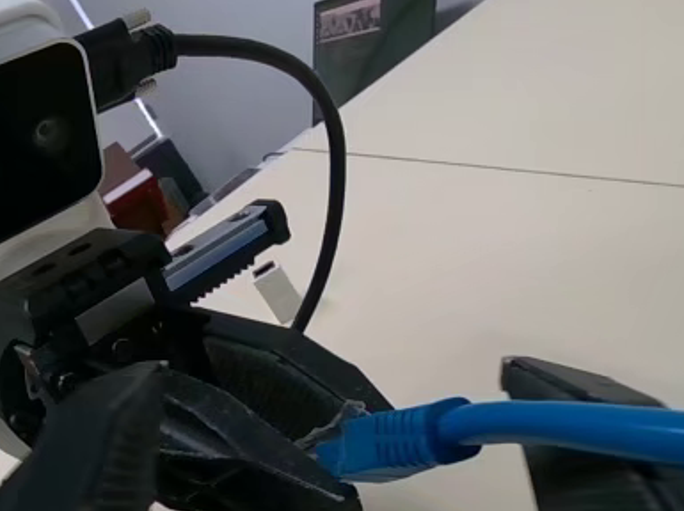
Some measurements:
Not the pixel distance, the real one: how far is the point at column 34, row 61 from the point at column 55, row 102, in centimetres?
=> ~1.0 cm.
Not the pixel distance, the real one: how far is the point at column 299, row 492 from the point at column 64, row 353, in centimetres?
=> ~7.8 cm.
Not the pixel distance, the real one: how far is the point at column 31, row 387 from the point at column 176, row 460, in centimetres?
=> ~6.8 cm.
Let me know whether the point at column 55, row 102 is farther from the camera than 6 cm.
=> Yes.
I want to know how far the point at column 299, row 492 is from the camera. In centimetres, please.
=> ~10.2 cm.
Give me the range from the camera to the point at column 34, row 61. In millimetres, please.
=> ~141 mm.
